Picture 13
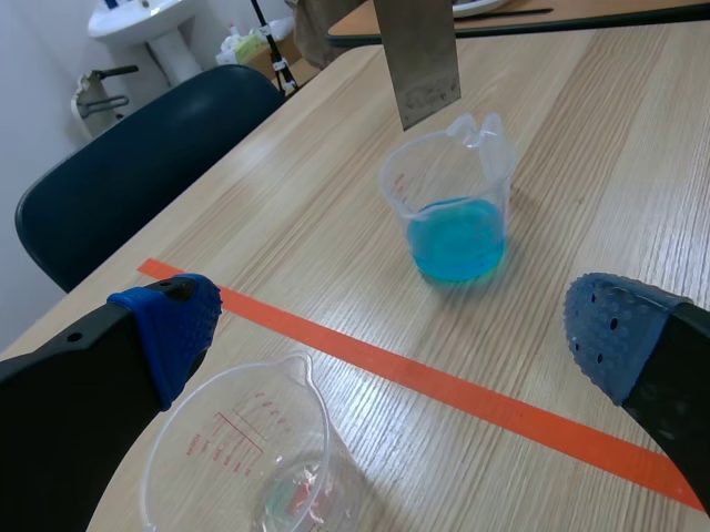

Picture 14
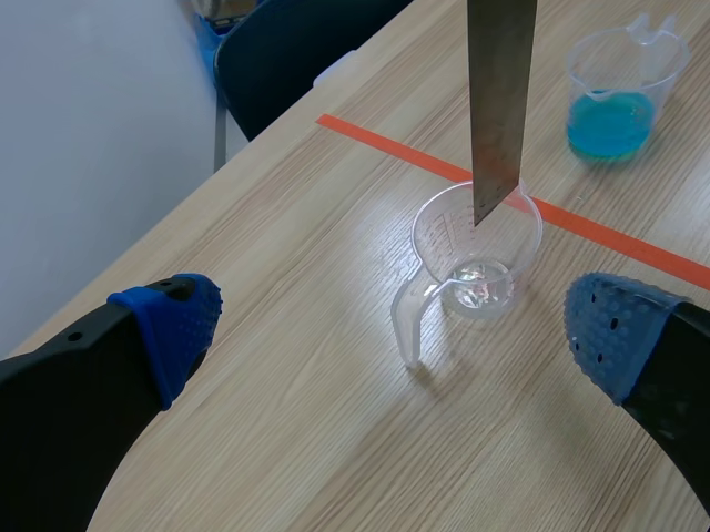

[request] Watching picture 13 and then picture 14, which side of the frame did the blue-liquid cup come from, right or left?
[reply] Left.
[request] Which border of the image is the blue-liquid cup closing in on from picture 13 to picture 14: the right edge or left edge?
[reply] Right edge.
